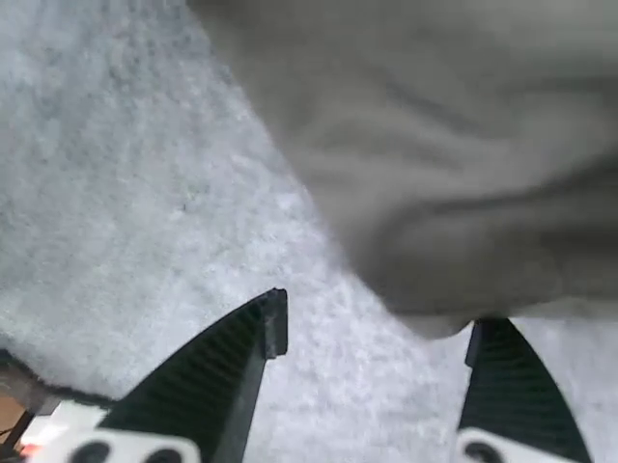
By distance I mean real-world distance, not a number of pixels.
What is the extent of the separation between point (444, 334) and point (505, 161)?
70 mm

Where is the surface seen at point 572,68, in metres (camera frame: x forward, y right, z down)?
(0.092, 0.054, -0.035)

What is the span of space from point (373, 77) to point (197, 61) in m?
0.04

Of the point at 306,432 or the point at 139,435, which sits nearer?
the point at 139,435

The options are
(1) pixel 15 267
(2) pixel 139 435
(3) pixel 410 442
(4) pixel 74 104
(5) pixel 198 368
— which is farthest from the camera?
(3) pixel 410 442

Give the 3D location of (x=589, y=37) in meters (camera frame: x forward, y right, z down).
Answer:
(0.088, 0.055, -0.039)

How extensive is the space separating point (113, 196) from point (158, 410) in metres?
0.08

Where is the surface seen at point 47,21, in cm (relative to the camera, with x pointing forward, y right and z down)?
(10.5, -6.6, -5.1)

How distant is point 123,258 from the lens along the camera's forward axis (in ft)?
0.52

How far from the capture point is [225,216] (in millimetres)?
136

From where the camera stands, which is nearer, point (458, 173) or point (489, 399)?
point (489, 399)

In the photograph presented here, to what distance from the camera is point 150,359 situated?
201 mm

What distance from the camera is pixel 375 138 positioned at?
11.0cm

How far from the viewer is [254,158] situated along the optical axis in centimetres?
12.1

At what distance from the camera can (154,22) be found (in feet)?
0.33

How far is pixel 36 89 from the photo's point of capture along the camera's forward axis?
0.387 feet

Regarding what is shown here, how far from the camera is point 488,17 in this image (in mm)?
89

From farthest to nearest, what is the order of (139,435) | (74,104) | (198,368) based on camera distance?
(74,104)
(198,368)
(139,435)

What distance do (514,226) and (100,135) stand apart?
0.391 ft

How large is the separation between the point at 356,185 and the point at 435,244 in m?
0.03

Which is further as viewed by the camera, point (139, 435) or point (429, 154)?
point (429, 154)

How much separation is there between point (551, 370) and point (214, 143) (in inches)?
5.51

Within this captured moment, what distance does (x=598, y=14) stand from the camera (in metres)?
0.09
